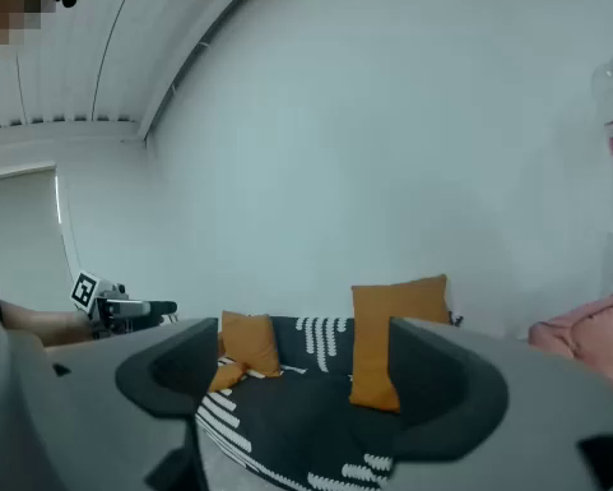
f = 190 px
Weighing point (180, 170) against point (292, 154) for camera distance, the nearer is point (292, 154).
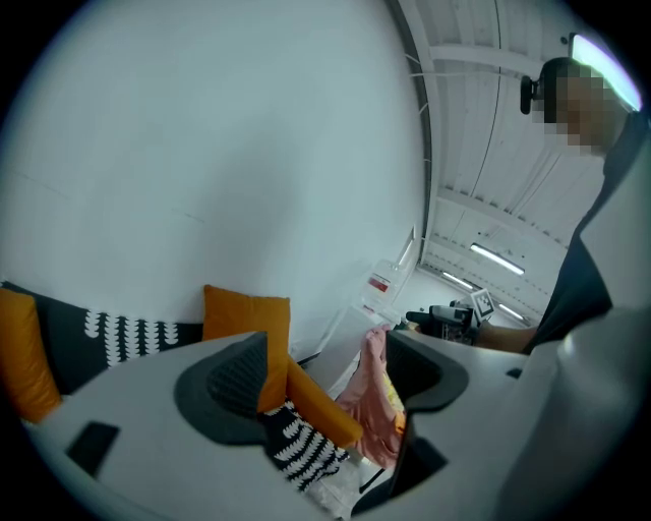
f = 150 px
Weighing point (328, 288) against point (411, 255) for camera distance, the nearer is point (328, 288).
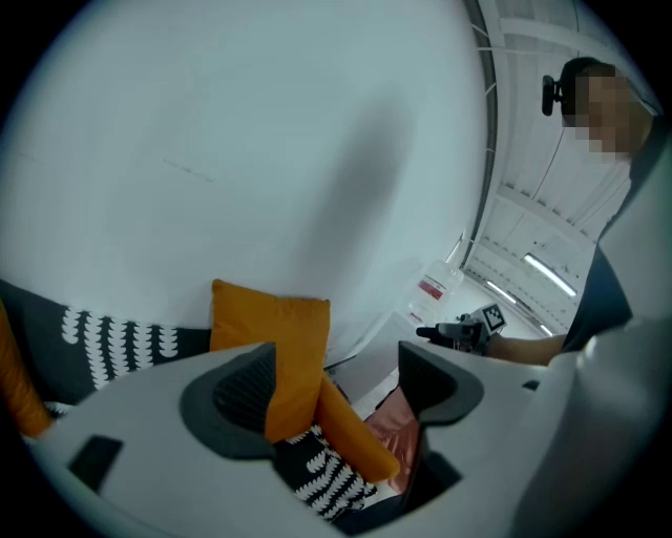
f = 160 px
Weighing point (426, 209) against point (470, 280) for camera distance, the nearer is point (426, 209).
